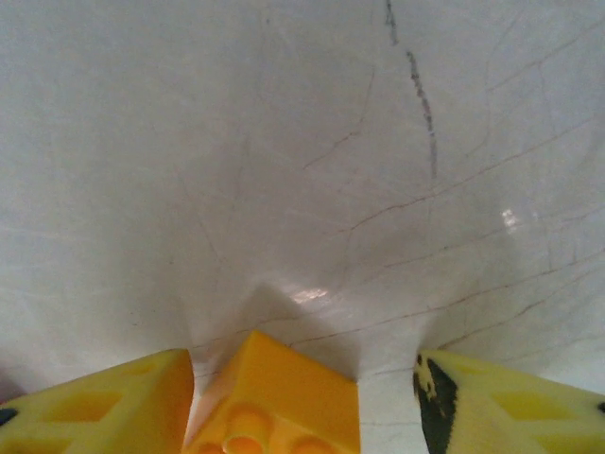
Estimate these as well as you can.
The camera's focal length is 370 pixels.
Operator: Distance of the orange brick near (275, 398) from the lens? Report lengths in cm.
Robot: Looks like 7.8 centimetres.
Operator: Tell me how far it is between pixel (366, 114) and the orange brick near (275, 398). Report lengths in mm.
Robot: About 59 millimetres apart.
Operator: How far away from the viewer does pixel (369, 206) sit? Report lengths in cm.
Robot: 7.3 centimetres from the camera.
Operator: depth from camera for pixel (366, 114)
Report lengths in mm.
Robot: That's 66 millimetres.
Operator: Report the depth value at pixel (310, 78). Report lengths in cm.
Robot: Depth: 6.4 centimetres.
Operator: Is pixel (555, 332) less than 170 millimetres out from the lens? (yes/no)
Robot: Yes
